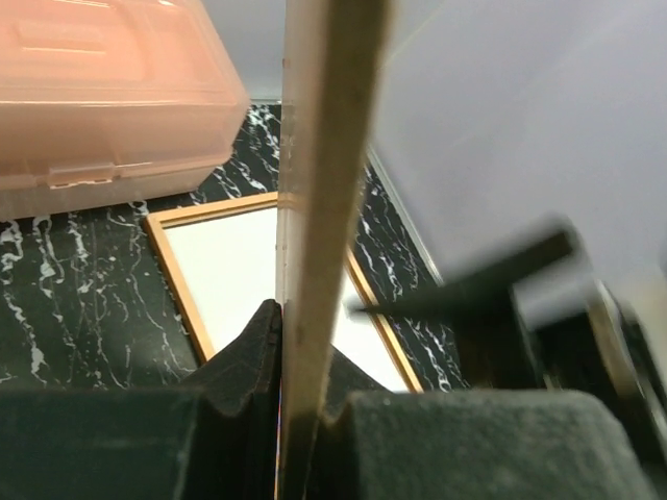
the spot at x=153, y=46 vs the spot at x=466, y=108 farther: The spot at x=466, y=108.
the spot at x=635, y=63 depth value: 721 millimeters.
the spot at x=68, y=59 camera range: 427 millimeters.
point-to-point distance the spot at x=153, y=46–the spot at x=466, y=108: 623 millimeters.
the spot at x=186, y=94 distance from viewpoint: 498 millimeters.
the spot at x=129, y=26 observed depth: 491 millimeters.
